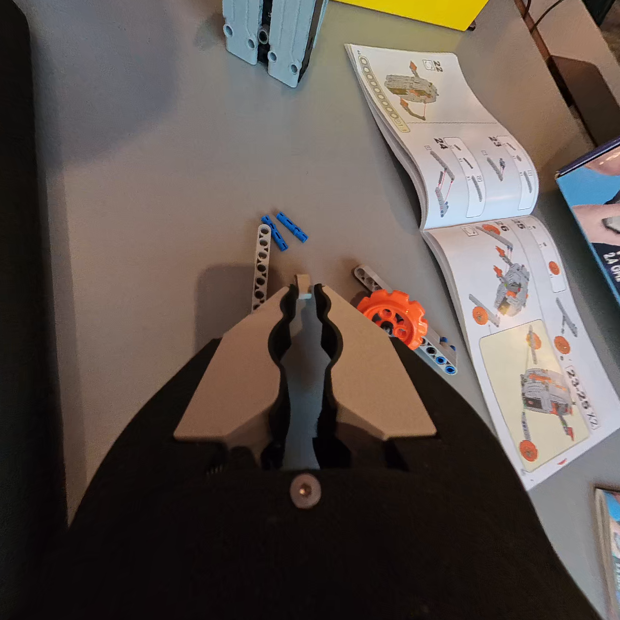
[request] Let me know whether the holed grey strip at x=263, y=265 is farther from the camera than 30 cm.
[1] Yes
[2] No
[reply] 2
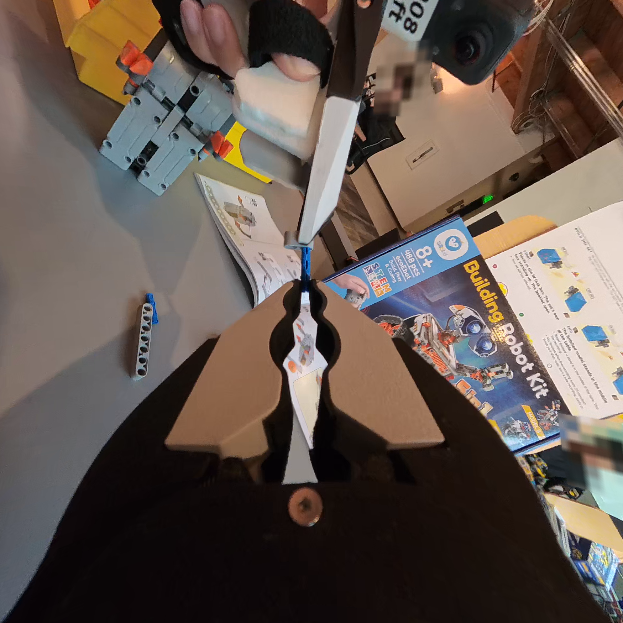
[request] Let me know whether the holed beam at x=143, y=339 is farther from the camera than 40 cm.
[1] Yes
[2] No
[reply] 2
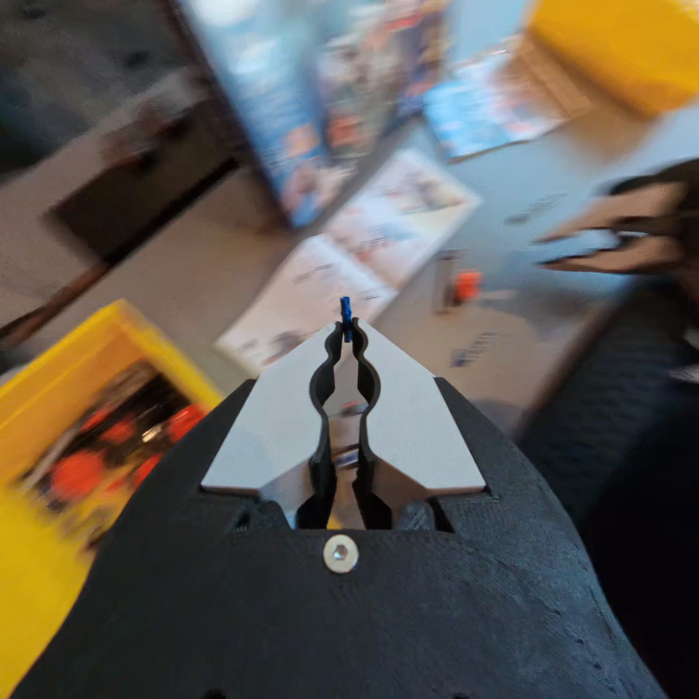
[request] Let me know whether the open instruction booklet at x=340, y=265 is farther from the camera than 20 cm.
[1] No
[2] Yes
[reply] 2
